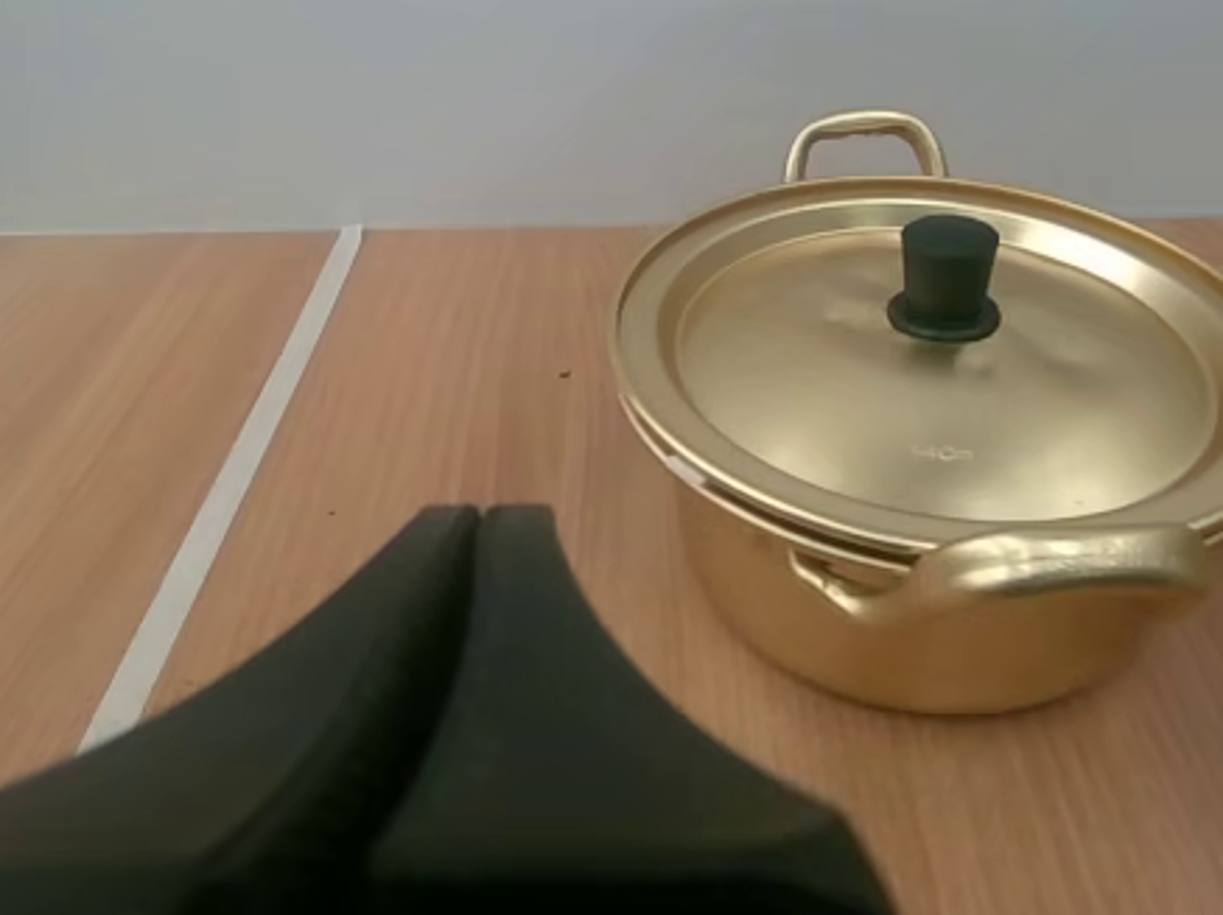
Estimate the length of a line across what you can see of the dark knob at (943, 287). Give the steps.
Real span ≈ 3.1 cm
Opposite edges: (943, 216), (943, 339)
Apparent span = 339 - 216 = 123 px
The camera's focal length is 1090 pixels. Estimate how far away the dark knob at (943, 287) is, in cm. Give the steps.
Distance from the camera = focal length · real span / apparent span = 1090 · 3.1 / 123 = 27.5 cm
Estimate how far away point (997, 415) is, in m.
0.250
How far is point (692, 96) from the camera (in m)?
0.461
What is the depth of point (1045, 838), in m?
0.238
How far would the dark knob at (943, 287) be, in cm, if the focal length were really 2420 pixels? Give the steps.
Distance from the camera = focal length · real span / apparent span = 2420 · 3.1 / 123 = 61.0 cm
